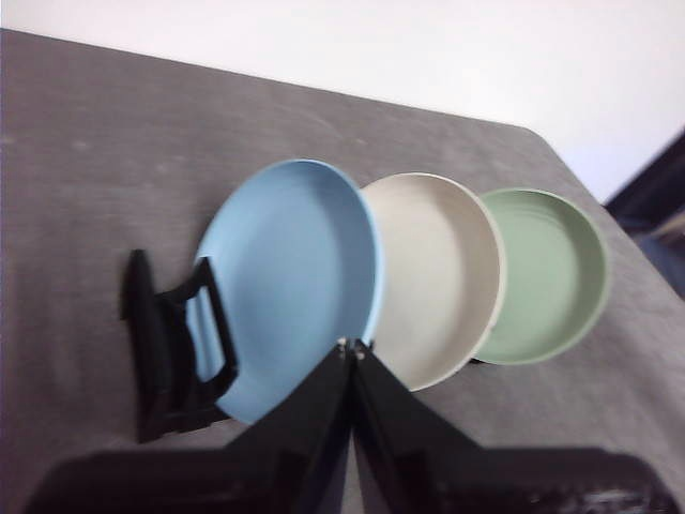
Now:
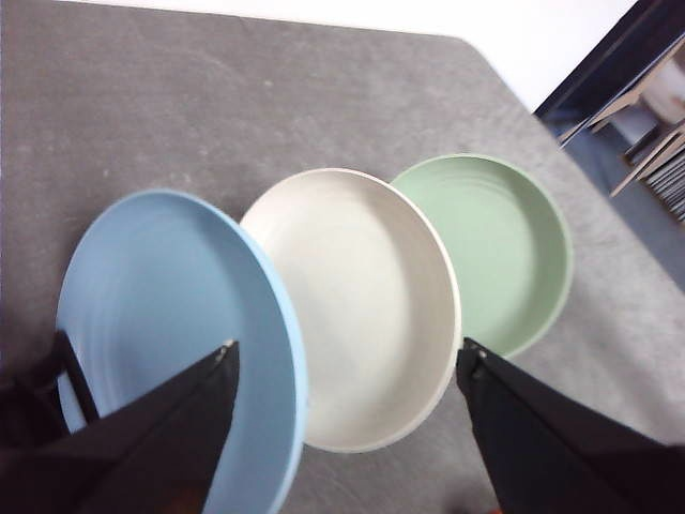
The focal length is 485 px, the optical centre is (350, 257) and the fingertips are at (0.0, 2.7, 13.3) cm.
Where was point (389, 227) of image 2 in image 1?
[455, 225]
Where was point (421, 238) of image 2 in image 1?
[480, 231]
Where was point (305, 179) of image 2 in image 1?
[393, 181]
